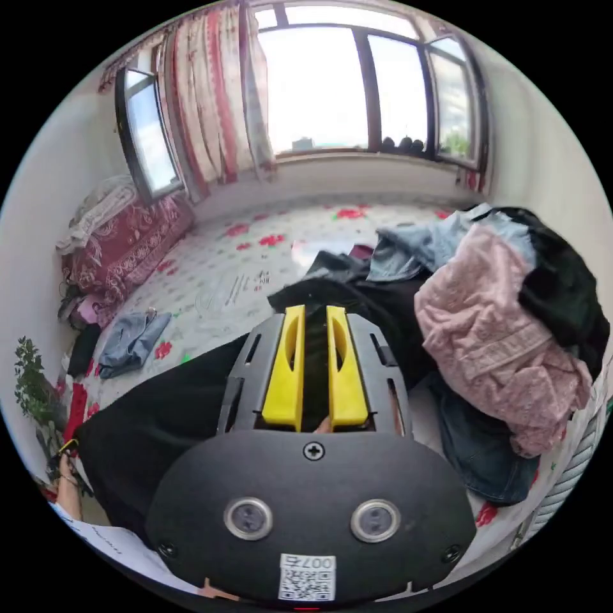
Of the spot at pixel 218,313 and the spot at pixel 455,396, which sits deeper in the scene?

The spot at pixel 218,313.

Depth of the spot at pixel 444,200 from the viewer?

112.7 cm.

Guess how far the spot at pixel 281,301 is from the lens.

48.8 cm.

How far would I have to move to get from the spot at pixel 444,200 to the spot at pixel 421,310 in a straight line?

165.1 cm.

